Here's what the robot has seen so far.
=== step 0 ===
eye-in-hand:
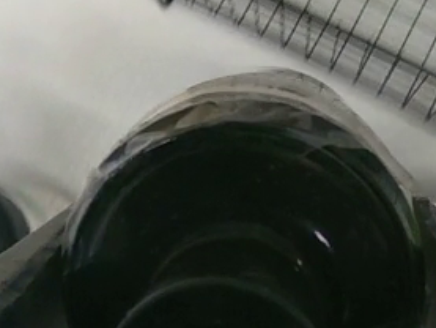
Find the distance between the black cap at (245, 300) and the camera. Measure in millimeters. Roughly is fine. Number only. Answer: 80
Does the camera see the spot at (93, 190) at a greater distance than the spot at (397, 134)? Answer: no
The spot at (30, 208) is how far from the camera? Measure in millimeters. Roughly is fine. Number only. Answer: 382
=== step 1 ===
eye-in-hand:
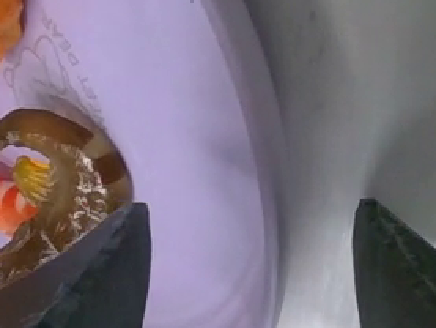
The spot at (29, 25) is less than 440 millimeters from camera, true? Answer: yes
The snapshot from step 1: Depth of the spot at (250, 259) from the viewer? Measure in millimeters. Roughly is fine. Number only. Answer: 173
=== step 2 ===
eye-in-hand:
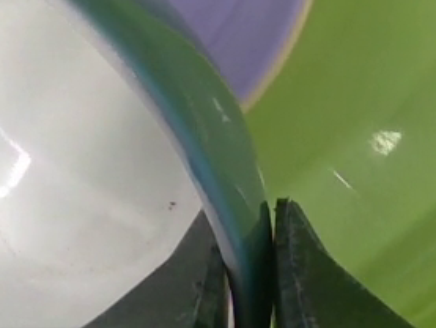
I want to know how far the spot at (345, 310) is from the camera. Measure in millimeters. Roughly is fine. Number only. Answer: 86
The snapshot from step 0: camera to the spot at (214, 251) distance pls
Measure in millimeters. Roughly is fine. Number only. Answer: 93
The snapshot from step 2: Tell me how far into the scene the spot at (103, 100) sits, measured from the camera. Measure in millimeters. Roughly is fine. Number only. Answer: 173
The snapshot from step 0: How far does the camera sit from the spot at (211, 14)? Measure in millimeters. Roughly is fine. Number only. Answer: 382
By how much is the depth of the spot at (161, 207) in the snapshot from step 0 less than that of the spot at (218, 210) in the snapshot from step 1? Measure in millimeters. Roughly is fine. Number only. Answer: 72
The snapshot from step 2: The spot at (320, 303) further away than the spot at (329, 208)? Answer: no
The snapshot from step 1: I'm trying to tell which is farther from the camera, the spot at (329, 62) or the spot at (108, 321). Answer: spot at (329, 62)
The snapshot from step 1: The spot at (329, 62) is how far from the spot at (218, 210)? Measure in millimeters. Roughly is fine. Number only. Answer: 52
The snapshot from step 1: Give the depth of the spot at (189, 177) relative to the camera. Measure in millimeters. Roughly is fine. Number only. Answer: 177
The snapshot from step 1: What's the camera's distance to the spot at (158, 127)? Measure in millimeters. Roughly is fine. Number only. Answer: 176
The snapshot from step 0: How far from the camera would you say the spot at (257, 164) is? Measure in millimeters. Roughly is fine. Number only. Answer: 101
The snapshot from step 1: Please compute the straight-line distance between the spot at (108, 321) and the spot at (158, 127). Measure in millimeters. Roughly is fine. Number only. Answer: 77
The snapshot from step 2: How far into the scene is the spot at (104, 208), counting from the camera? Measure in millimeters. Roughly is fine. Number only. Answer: 181
